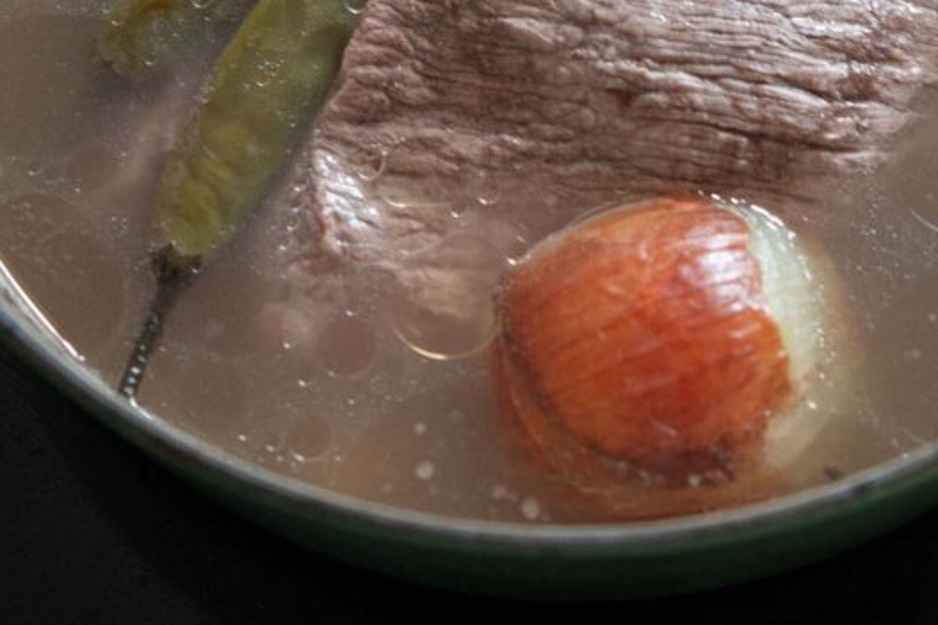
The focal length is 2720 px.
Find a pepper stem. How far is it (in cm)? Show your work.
Location: (153, 319)
Endpoints: (125, 397), (175, 257)
Span in the image = √((175 − 125)² + (397 − 257)²) = 149 px
Actual span ≈ 2.7 cm
Depth = focal length × actual span / span in the image = 2720 × 2.7 / 149 = 49.3 cm
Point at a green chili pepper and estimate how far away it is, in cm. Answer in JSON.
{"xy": [291, 56], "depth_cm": 51.8}
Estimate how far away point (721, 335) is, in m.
0.47
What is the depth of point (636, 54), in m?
0.52
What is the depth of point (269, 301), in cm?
49.7
